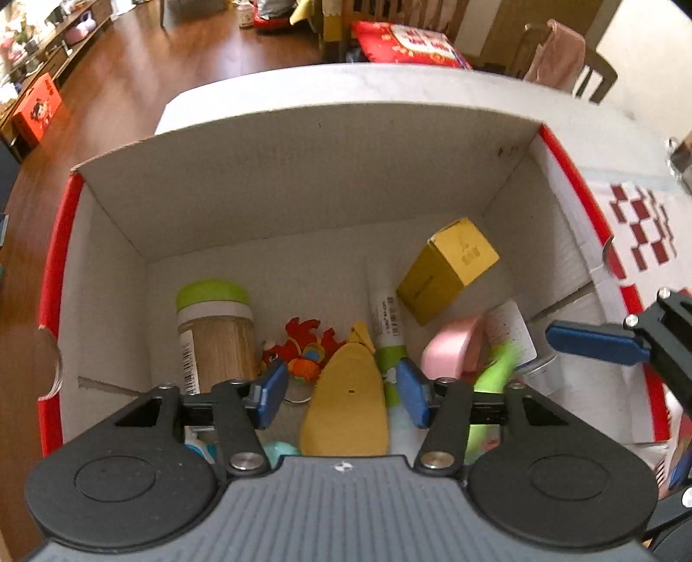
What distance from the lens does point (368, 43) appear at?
759mm

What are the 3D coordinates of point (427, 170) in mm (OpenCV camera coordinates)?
(54, -75, 193)

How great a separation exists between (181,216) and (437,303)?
16.1cm

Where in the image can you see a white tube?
(387,320)

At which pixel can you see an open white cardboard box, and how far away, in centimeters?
[302,173], 17.5 centimeters

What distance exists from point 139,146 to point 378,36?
0.940 m

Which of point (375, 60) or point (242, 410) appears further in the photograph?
point (375, 60)

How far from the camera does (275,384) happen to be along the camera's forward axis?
0.123 meters

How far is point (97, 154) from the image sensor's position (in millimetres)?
1171

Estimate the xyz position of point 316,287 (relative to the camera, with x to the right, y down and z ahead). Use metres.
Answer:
(-0.017, -0.001, 0.215)

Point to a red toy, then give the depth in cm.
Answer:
[302, 350], 18.6 cm

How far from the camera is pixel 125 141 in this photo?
1.209 meters

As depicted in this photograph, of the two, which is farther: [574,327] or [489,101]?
[489,101]

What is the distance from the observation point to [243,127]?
13.8 centimetres

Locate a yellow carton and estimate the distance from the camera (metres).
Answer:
(450, 268), 0.151 metres

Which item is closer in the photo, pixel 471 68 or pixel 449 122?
pixel 449 122

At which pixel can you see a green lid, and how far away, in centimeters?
(212, 292), 16.4 centimeters

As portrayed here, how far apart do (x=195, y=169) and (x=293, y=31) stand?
89.93 inches

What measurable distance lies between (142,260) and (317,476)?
8.23 inches

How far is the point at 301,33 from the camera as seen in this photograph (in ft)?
5.425

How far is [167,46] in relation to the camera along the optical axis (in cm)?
160.5

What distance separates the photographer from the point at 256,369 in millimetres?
177
